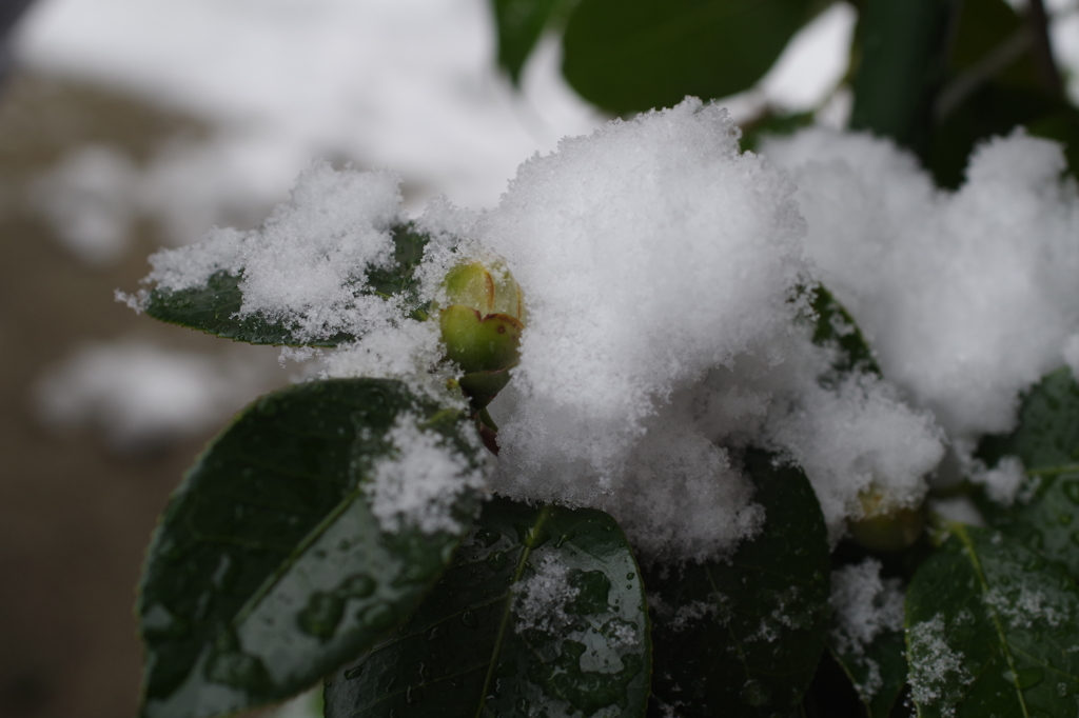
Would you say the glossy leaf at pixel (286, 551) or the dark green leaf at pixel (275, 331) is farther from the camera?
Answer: the dark green leaf
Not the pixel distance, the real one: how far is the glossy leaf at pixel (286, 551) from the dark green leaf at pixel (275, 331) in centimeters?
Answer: ~4 cm
